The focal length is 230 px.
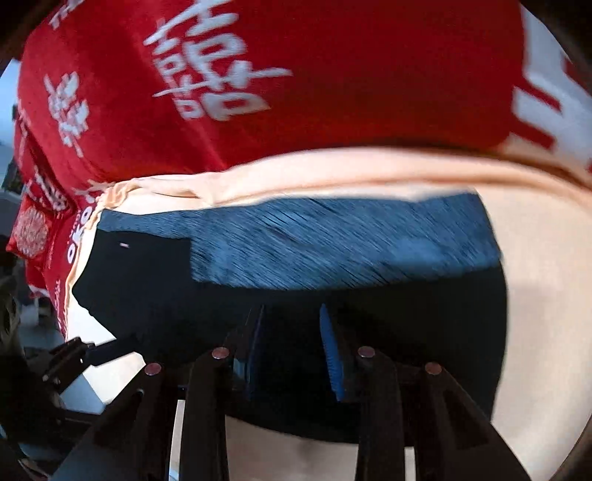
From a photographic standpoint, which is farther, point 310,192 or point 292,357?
point 310,192

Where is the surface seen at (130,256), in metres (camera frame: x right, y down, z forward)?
(-0.213, 0.010, 0.250)

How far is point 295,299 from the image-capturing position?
149mm

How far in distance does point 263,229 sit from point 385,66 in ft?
0.501

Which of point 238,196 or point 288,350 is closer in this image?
point 288,350

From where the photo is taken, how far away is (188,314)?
0.178m

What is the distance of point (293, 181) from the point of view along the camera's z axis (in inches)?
8.62

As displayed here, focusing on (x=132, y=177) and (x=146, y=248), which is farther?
(x=132, y=177)

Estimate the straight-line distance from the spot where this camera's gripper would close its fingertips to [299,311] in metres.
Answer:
0.018

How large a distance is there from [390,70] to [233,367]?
0.182 metres

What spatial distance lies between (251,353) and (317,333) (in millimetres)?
64

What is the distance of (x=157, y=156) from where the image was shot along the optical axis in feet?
0.891

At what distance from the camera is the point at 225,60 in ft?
0.420

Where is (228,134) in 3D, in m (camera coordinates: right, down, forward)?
(-0.066, -0.120, 0.211)

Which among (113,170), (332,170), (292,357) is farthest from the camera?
(113,170)

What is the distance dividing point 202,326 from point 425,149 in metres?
0.239

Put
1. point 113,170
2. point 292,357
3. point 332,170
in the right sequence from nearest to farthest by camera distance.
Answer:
point 292,357 < point 332,170 < point 113,170

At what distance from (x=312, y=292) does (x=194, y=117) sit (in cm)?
20.9

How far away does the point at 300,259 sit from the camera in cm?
16.0

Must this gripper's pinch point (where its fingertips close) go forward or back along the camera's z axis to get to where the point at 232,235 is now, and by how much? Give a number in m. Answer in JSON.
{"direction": "forward", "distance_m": 0.062}

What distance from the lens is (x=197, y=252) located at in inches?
8.08

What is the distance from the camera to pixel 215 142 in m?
0.228

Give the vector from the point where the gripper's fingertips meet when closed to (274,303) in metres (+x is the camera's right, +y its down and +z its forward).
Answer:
(-0.013, 0.000, 0.026)

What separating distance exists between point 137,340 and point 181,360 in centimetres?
7.3

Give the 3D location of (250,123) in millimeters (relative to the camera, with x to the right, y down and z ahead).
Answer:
(-38, -119, 190)

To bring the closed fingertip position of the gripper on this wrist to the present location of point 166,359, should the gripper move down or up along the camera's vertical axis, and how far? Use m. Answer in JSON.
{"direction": "down", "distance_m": 0.063}

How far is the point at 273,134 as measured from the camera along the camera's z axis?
199mm
